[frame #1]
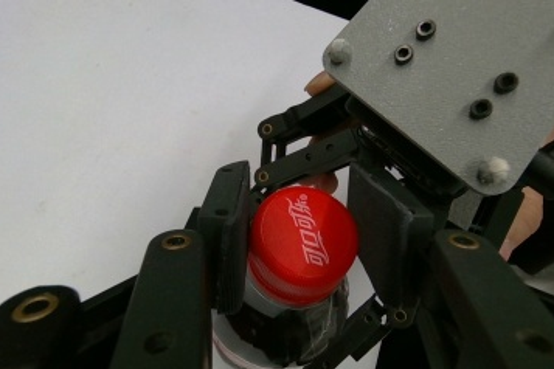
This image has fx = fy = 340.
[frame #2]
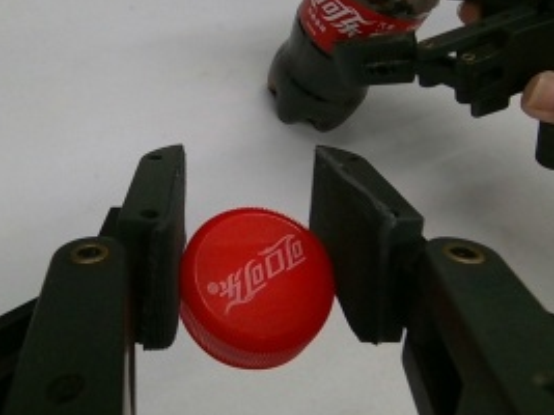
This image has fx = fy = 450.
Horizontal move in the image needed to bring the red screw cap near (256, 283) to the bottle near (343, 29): right.
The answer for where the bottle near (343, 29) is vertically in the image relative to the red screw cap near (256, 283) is up.
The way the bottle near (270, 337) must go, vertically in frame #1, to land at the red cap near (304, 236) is up.
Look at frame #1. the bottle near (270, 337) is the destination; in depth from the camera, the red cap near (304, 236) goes farther
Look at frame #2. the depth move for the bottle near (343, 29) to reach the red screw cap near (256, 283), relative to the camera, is closer
